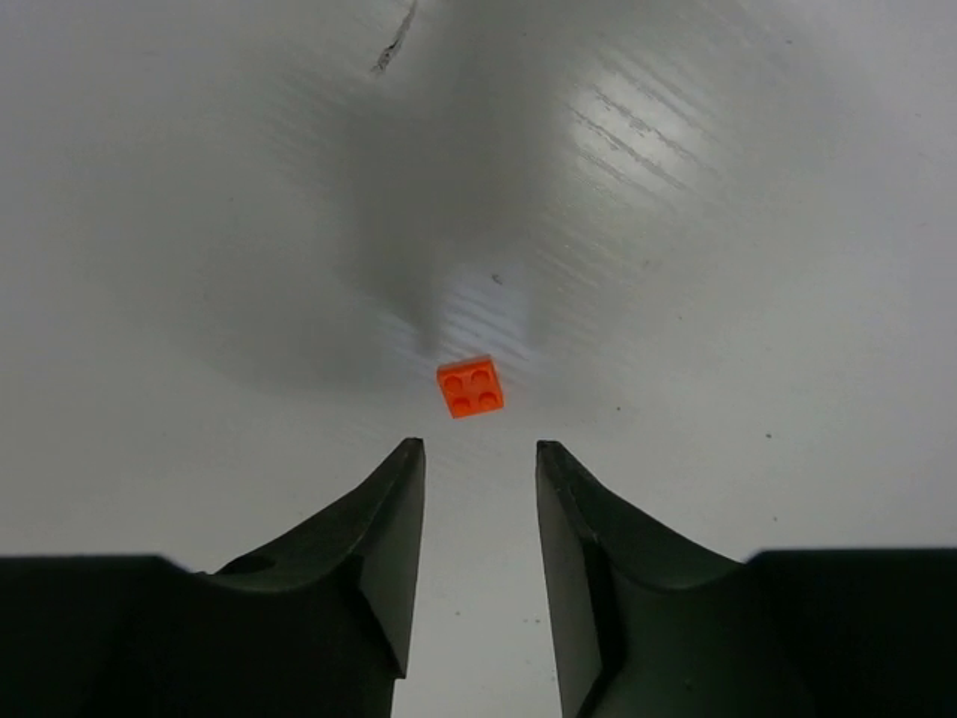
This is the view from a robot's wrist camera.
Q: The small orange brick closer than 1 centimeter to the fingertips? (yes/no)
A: No
